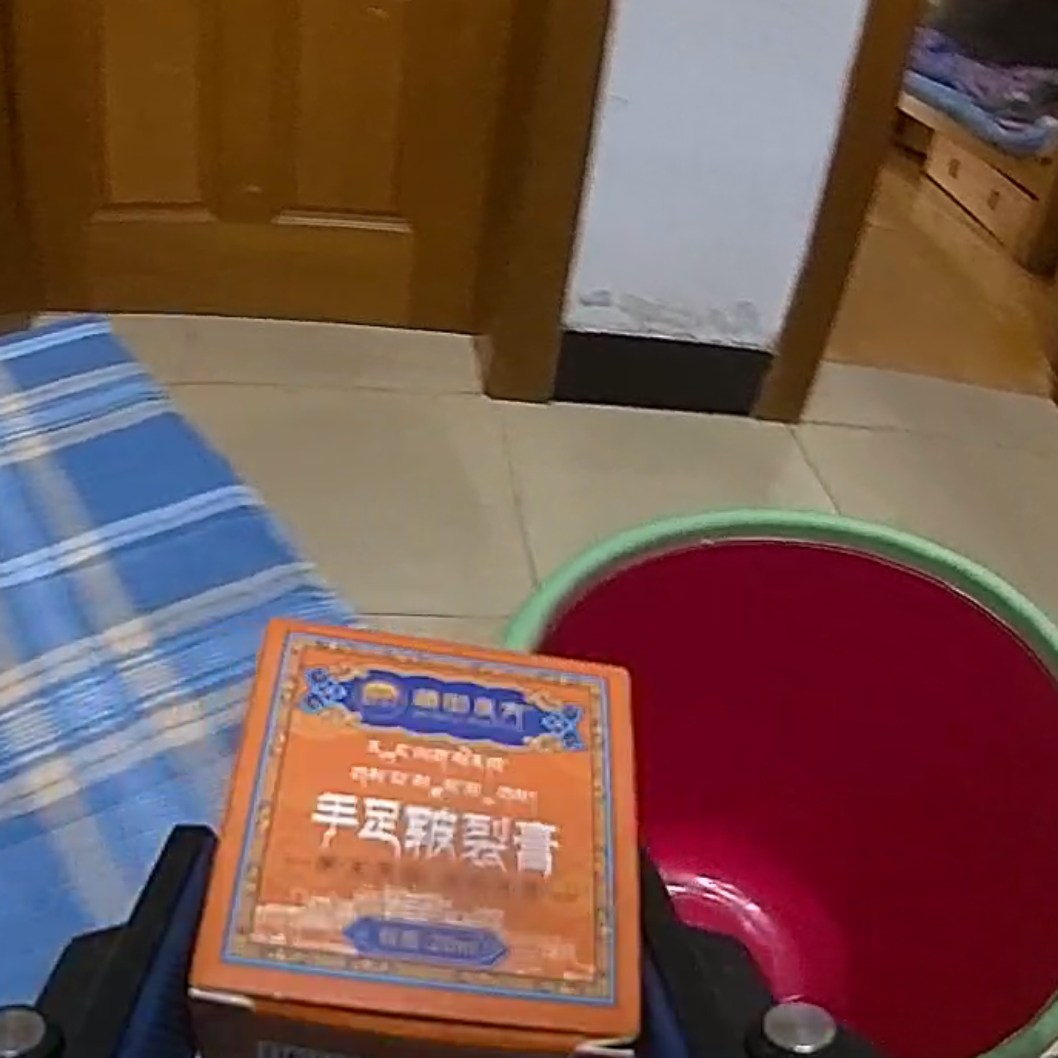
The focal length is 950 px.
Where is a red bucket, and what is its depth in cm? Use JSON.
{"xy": [861, 793], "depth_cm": 41.5}
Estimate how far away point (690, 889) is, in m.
0.475
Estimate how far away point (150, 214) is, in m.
1.413
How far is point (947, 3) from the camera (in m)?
3.355
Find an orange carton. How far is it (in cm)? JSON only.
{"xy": [422, 840], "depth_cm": 9.2}
